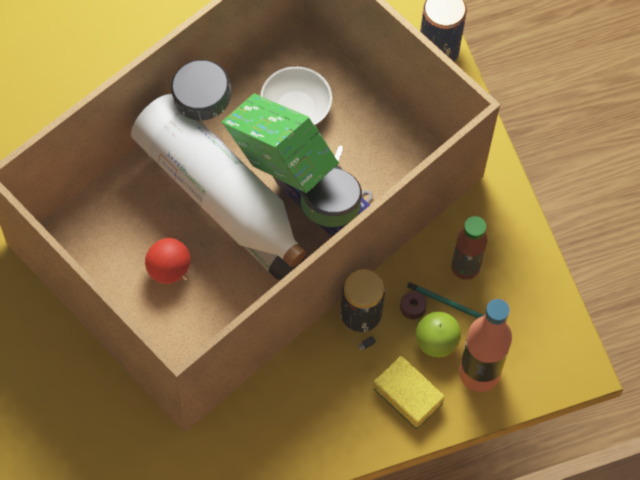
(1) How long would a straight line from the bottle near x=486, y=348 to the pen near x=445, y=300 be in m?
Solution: 0.20
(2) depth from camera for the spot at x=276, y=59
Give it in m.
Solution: 2.70
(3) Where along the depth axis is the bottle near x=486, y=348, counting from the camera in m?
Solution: 2.34
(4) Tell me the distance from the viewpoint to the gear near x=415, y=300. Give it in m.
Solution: 2.52
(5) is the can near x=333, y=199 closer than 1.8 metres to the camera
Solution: Nope.
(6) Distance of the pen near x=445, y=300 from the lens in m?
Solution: 2.53
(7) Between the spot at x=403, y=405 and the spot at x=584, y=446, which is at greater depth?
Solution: spot at x=584, y=446
